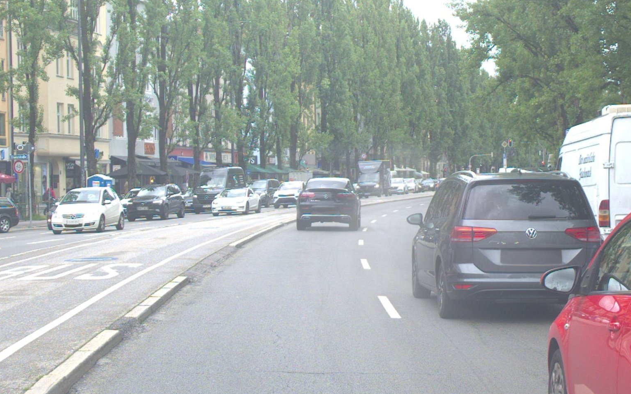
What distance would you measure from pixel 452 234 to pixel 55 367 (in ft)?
20.2

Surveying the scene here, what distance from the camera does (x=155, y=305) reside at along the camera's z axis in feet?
52.1

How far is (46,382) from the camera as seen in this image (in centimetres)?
965

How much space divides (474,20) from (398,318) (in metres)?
47.5

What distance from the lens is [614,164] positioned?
20.7 metres

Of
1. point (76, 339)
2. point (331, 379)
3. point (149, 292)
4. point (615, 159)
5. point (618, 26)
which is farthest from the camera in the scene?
point (618, 26)

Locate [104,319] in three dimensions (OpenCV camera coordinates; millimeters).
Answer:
(-2144, 1241, 14300)

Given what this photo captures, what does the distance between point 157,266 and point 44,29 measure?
170ft

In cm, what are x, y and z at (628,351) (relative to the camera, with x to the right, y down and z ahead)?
(140, 69, 635)

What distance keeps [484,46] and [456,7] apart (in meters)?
2.10

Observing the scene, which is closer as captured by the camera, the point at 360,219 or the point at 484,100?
the point at 360,219

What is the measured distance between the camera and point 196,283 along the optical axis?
20146mm

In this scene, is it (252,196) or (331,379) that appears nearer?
(331,379)

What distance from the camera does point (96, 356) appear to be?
11045 mm

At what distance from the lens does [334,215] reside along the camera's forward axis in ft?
137

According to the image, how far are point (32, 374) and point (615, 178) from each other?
491 inches

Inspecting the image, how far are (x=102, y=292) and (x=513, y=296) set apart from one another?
222 inches

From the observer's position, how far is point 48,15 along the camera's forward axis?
70.4m

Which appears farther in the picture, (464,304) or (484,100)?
(484,100)

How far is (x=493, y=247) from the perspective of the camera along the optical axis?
1474 centimetres

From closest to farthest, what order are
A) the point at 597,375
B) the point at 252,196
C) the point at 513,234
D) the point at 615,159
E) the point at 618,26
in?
1. the point at 597,375
2. the point at 513,234
3. the point at 615,159
4. the point at 618,26
5. the point at 252,196

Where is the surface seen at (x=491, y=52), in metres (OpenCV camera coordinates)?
(7.78, -6.37, 62.51)

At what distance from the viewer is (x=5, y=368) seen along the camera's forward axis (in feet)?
34.4
